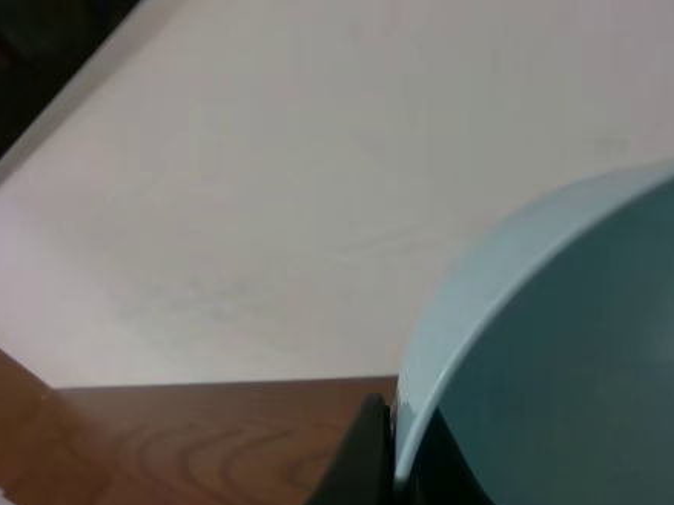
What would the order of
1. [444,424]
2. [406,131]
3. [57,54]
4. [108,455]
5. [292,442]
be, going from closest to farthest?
[444,424] → [406,131] → [292,442] → [108,455] → [57,54]

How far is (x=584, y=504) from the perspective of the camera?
12.3cm

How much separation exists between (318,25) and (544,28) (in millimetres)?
121

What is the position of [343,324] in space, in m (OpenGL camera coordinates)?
(0.007, -0.066, -0.461)

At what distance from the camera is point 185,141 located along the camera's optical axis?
1.287 ft

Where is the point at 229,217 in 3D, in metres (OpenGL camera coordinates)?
(-0.089, 0.030, -0.428)

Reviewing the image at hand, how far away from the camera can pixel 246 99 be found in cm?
33.5

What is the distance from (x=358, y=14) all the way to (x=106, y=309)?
1.887ft

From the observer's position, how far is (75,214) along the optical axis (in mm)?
551

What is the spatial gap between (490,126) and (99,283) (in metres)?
0.548

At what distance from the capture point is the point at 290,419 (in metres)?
0.539

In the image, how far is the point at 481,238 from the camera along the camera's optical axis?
321 millimetres

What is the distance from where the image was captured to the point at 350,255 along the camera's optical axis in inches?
15.43

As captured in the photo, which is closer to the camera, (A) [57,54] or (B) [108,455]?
(B) [108,455]

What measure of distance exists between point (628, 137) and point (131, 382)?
0.859 meters

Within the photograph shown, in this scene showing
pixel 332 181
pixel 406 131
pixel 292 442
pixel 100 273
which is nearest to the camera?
pixel 406 131

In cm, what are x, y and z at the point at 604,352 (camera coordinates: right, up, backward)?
(6.6, -2.5, -11.8)

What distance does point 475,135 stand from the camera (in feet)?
0.904

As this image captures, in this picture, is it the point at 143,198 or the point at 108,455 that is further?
the point at 108,455

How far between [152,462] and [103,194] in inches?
14.06

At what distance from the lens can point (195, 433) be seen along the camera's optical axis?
641 mm

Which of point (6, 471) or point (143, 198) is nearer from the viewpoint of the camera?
point (143, 198)

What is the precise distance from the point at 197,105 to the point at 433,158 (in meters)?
0.174
